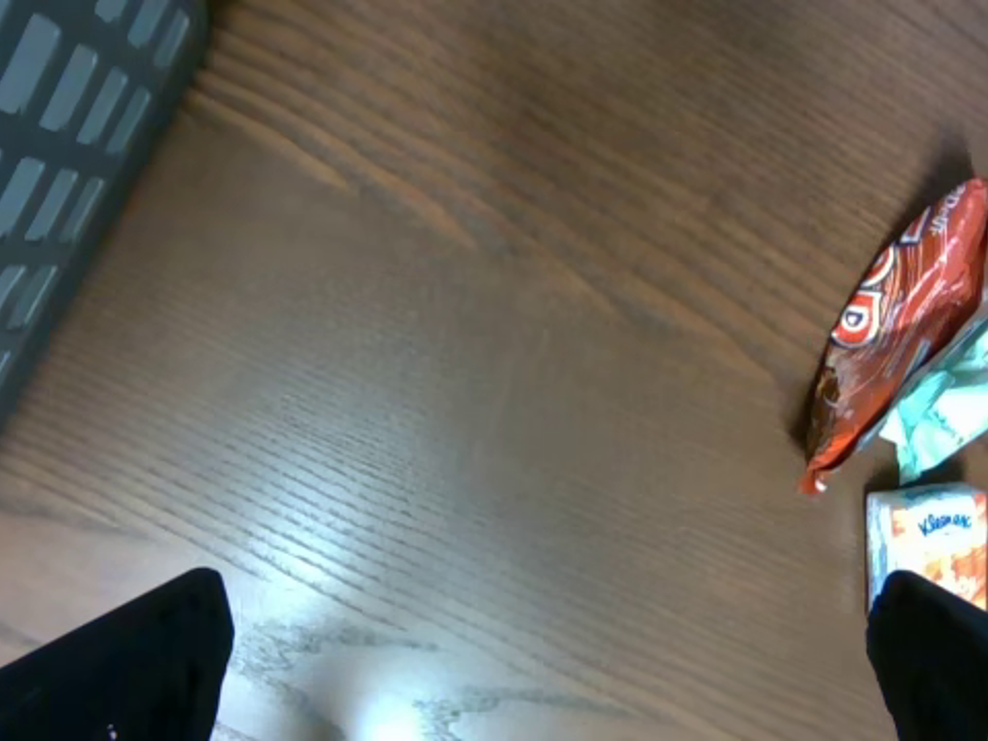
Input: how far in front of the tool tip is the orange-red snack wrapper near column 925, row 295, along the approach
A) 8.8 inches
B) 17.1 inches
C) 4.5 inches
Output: A
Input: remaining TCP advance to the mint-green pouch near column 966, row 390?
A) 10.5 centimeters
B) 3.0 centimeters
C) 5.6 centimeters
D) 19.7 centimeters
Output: D
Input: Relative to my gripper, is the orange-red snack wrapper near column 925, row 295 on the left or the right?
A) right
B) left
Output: A
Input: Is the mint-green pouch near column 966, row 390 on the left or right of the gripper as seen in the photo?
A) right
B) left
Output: A
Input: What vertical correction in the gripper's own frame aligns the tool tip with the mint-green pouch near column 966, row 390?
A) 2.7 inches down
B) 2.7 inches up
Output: A
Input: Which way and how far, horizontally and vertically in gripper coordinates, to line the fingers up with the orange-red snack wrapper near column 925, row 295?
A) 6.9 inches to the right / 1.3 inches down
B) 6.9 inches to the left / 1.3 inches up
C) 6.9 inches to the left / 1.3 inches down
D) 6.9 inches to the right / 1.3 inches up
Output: A
